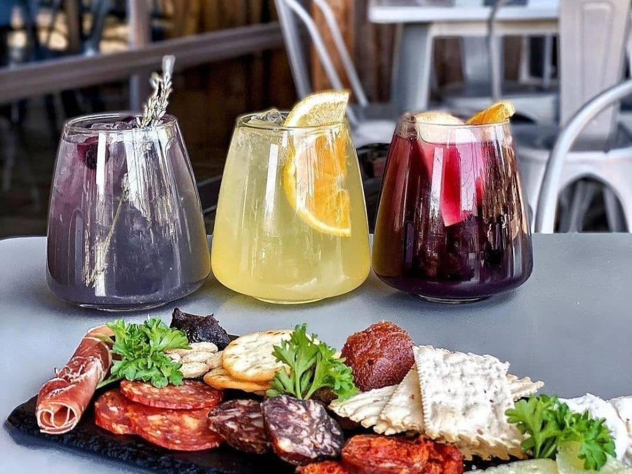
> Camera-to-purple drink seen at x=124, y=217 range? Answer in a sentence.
Along the camera's viewing axis, the purple drink seen at x=124, y=217 is 26.9 inches out.
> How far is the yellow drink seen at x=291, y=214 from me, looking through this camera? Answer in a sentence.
The yellow drink seen at x=291, y=214 sits 27.2 inches from the camera.
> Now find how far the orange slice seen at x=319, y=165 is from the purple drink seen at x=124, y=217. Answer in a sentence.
Measured point to point, the purple drink seen at x=124, y=217 and the orange slice seen at x=319, y=165 are 4.4 inches apart.
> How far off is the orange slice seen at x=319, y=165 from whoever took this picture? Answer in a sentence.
The orange slice seen at x=319, y=165 has a depth from the camera of 27.3 inches.
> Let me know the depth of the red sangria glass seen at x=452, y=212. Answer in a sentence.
In camera coordinates, the red sangria glass seen at x=452, y=212 has a depth of 27.2 inches.
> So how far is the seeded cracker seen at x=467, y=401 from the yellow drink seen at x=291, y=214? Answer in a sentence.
In the real scene, the seeded cracker seen at x=467, y=401 and the yellow drink seen at x=291, y=214 are separated by 6.9 inches, point to point.
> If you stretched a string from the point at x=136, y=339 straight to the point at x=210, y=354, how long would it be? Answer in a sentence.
The point at x=136, y=339 and the point at x=210, y=354 are 1.6 inches apart.
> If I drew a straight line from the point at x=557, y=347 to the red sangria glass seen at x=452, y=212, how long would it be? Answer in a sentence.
The red sangria glass seen at x=452, y=212 lies at a distance from the point at x=557, y=347 of about 3.7 inches.
